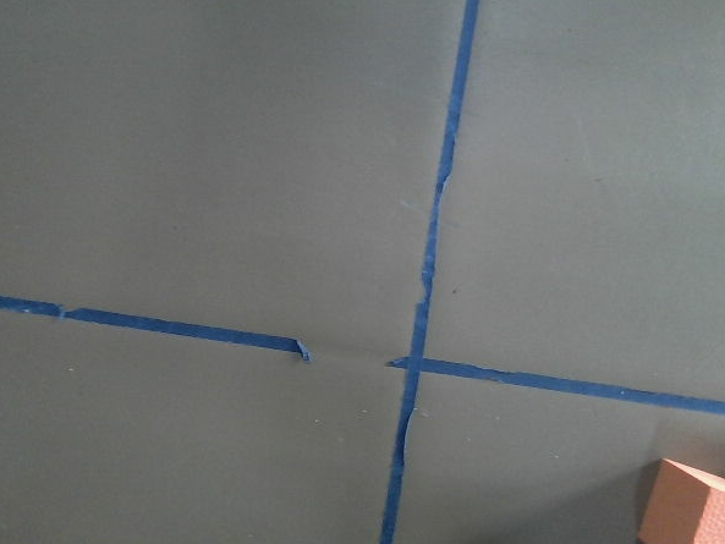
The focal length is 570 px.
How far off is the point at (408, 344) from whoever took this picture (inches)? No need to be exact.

I'd estimate 17 inches.

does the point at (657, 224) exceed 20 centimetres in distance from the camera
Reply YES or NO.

YES

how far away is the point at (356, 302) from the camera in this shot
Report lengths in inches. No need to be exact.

It's about 17 inches away.

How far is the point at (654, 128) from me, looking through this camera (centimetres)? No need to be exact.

I'd say 42 centimetres.

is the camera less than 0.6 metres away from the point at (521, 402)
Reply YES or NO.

YES

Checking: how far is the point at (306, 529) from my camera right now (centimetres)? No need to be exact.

Roughly 42 centimetres.

